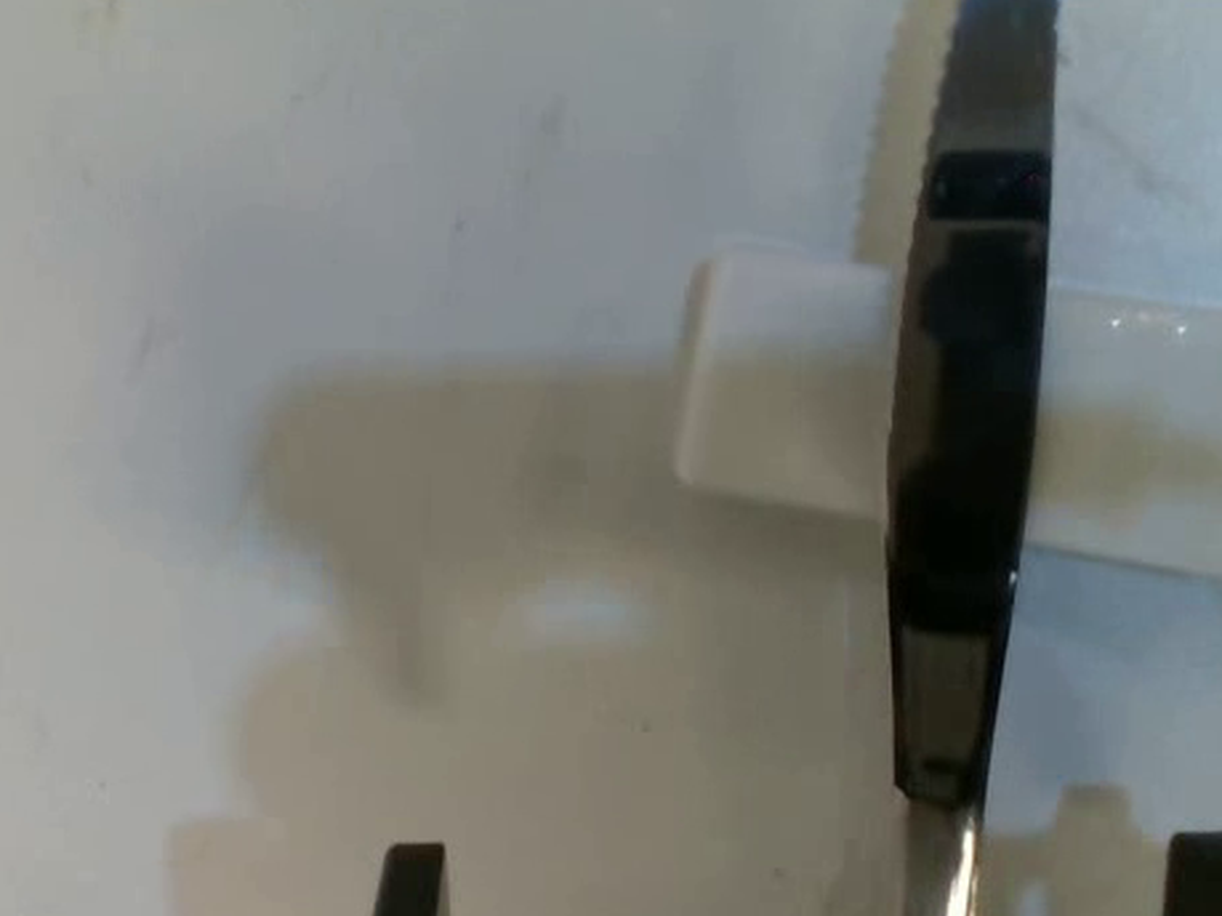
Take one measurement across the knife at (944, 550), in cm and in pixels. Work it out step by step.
True span ~ 1.5 cm
Endpoints: (888, 545), (1018, 557)
Span in pixels = sqrt((1018 - 888)**2 + (557 - 545)**2) = 131 px
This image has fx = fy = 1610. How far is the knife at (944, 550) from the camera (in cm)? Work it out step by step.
Distance from the camera = focal length * true span / span in pixels = 1610 * 1.5 / 131 = 18.4 cm
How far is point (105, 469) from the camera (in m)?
0.243
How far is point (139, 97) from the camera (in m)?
0.235
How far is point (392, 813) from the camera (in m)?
0.240
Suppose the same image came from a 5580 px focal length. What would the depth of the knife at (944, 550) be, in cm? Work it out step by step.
Distance from the camera = focal length * true span / span in pixels = 5580 * 1.5 / 131 = 63.9 cm
